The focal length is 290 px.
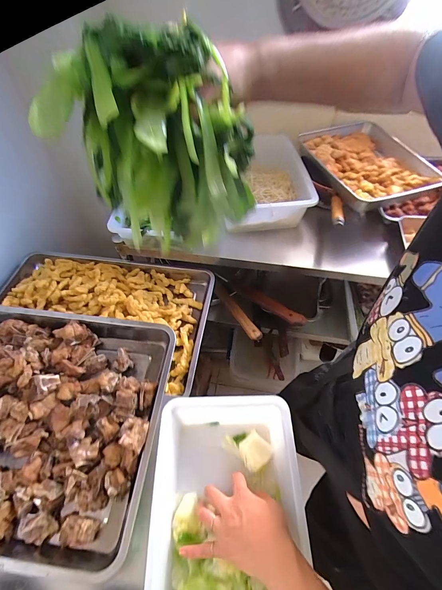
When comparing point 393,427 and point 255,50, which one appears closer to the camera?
point 393,427

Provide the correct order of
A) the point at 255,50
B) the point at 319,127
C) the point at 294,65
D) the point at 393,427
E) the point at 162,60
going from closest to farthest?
the point at 162,60 → the point at 393,427 → the point at 255,50 → the point at 294,65 → the point at 319,127

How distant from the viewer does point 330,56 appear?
0.319 metres

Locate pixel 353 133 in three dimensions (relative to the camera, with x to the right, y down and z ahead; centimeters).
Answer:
(42.1, -51.2, 91.2)

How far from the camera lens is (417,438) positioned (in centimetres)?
18.9

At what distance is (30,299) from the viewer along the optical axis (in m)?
0.736

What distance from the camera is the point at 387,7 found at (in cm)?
69.7

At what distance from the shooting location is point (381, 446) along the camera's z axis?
214 mm

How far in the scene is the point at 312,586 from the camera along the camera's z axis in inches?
11.59

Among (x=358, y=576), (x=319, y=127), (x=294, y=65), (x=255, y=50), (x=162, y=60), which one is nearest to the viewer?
(x=162, y=60)

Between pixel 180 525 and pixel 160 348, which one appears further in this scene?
pixel 160 348

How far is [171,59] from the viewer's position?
0.185m

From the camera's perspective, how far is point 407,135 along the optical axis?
3.025 feet

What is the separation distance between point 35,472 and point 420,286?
23.06 inches

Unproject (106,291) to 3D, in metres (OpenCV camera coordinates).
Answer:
(-0.298, -0.010, 0.744)

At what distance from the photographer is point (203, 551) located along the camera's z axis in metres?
0.384

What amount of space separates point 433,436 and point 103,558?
48.1 cm

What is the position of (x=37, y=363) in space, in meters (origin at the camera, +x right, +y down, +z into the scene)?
(-0.347, 0.129, 0.543)

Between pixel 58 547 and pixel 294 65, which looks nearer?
pixel 294 65

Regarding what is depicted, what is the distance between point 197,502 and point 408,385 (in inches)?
15.48

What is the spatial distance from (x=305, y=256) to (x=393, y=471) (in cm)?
65.8

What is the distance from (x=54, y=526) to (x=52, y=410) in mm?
170

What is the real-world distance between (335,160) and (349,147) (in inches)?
2.92
